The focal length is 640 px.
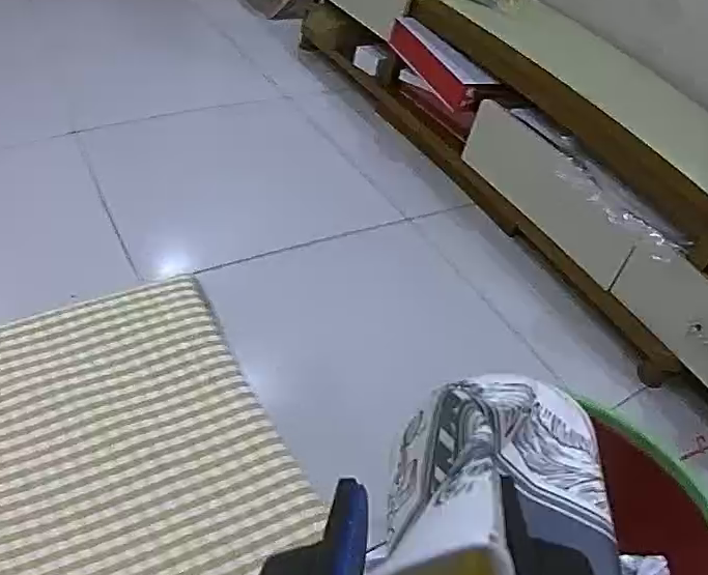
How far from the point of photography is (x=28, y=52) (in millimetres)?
1731

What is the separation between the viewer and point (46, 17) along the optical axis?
1958mm

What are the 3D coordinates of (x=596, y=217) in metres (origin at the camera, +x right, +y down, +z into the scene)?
(0.467, -0.143, 1.173)

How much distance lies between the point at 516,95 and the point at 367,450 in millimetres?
862

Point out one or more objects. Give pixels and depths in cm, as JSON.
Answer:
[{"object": "low TV cabinet", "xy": [568, 103], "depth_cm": 116.4}, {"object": "bin", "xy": [661, 517], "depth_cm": 41.5}, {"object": "crushed paper cup", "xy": [485, 496], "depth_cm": 9.4}]

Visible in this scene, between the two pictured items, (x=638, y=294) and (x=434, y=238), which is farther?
(x=434, y=238)

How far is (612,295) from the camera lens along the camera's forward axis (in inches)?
46.75

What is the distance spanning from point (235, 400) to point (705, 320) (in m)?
0.927

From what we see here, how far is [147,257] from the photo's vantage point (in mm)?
1159

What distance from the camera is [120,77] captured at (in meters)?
1.678

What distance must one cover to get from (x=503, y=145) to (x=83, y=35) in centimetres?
143.9

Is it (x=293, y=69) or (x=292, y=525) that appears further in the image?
(x=293, y=69)

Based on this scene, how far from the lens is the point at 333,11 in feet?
5.926

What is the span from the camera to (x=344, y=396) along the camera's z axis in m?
1.006

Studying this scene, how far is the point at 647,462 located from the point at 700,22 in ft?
4.124

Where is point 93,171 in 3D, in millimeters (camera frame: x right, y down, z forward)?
(-582, -263, 1326)

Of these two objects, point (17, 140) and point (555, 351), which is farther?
point (17, 140)

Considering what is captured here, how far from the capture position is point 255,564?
33.1cm
